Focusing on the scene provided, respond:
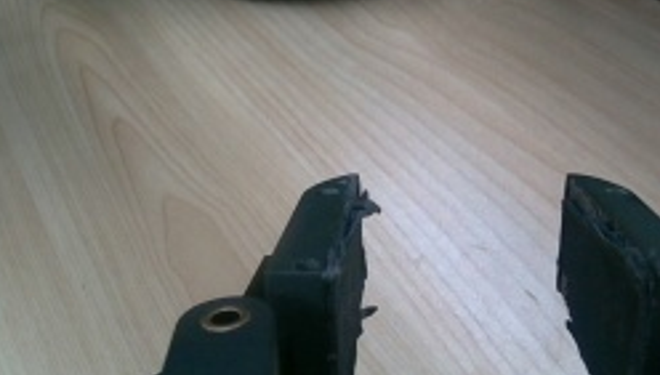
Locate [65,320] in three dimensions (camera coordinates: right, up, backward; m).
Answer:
(-0.097, -0.050, -0.232)

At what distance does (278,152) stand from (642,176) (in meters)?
0.146

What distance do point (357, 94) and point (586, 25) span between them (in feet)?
0.356

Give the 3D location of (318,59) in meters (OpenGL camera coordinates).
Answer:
(-0.005, 0.060, -0.277)

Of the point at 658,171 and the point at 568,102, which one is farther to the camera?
the point at 568,102

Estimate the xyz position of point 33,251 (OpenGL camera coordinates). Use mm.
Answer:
(-119, -26, -255)

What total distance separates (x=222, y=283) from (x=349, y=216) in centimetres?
14.1

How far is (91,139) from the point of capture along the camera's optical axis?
11.19 inches

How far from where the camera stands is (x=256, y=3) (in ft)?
1.024

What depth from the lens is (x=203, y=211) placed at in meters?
0.244

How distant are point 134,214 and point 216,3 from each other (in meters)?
0.130

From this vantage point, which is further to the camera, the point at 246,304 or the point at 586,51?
the point at 586,51

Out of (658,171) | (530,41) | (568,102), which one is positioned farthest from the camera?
(530,41)

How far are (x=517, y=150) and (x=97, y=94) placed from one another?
205 mm

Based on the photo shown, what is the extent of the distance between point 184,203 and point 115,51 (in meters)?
0.115

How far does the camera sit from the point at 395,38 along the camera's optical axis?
27.3cm

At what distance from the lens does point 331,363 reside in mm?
76

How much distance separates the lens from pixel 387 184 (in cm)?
22.8

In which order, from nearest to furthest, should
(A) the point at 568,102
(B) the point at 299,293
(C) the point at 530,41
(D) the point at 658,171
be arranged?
(B) the point at 299,293 → (D) the point at 658,171 → (A) the point at 568,102 → (C) the point at 530,41

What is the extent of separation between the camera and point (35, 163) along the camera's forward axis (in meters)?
0.284

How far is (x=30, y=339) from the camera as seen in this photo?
232 millimetres

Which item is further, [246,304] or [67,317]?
[67,317]

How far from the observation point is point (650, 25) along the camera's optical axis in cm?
23.9
